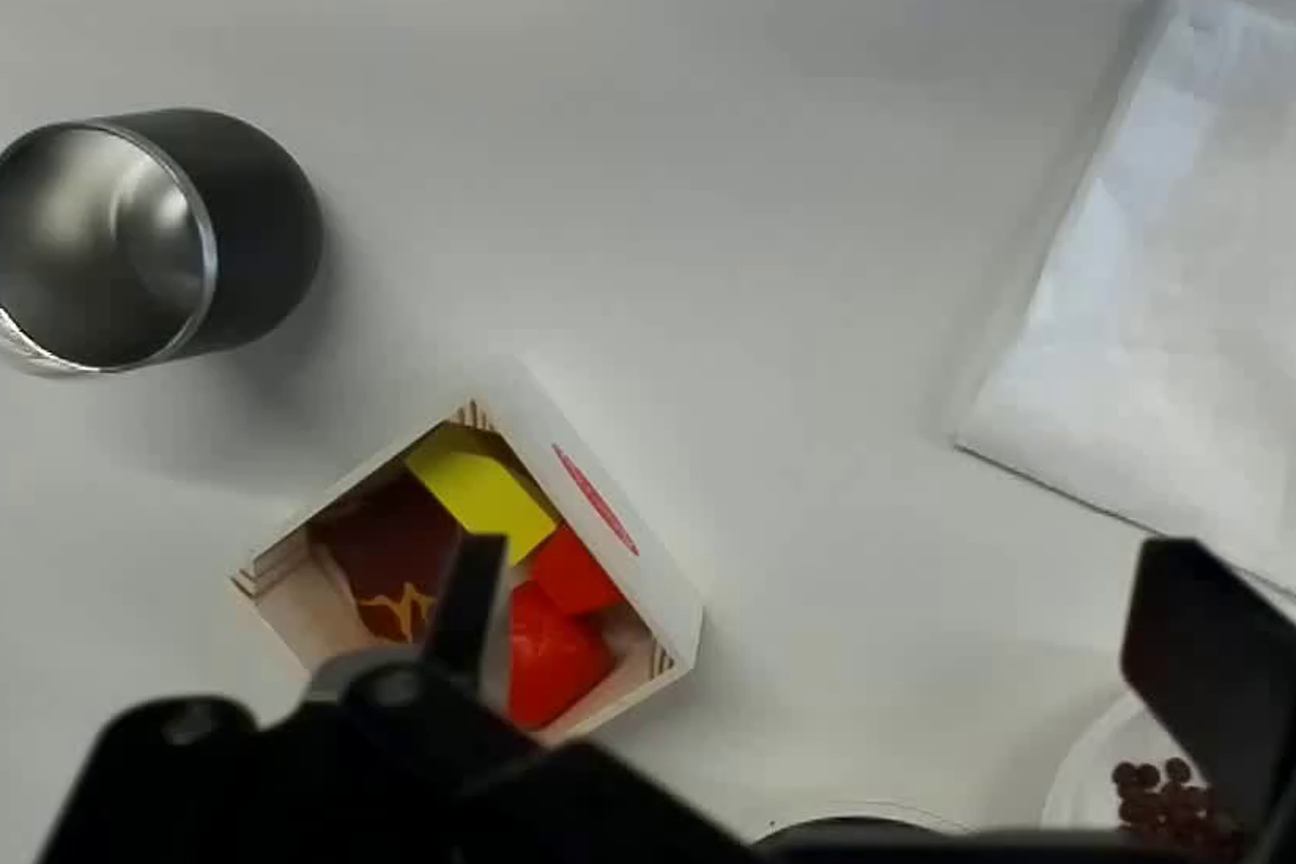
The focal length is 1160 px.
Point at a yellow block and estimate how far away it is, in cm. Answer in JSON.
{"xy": [487, 494], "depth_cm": 44.8}
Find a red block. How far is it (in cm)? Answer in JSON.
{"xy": [570, 578], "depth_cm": 44.2}
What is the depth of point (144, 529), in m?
0.51
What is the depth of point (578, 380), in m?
0.46
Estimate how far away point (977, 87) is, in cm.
41.3
